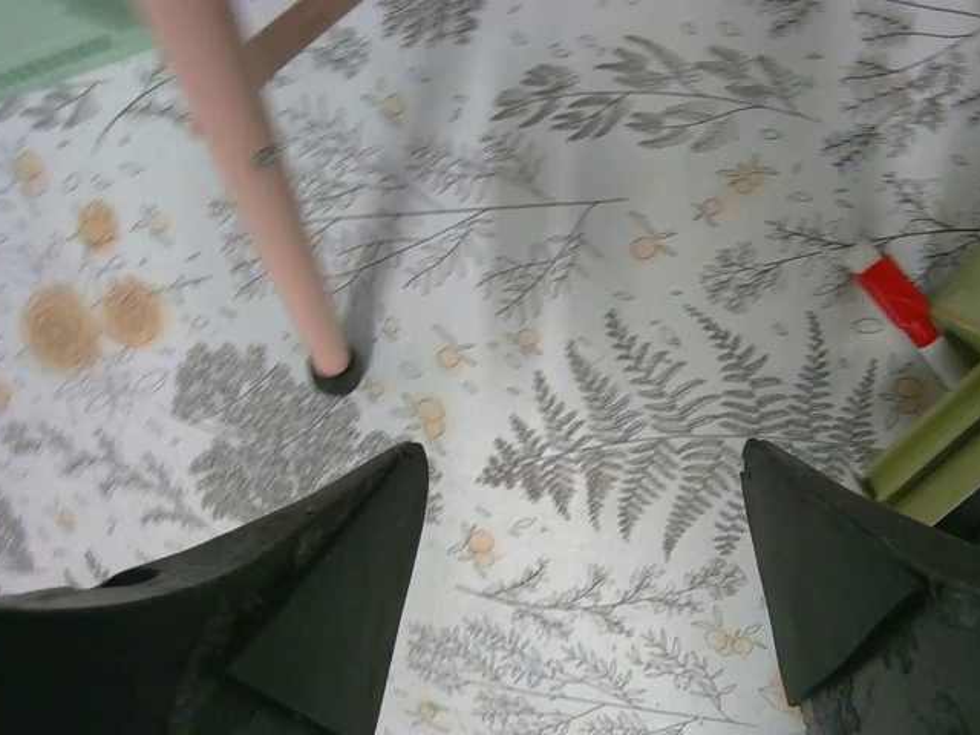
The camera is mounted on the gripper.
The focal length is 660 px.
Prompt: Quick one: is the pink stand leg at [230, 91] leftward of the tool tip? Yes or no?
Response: Yes

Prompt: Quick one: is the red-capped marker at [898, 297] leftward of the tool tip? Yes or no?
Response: No

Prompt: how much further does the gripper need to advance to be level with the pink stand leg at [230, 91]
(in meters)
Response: Approximately 0.024 m.

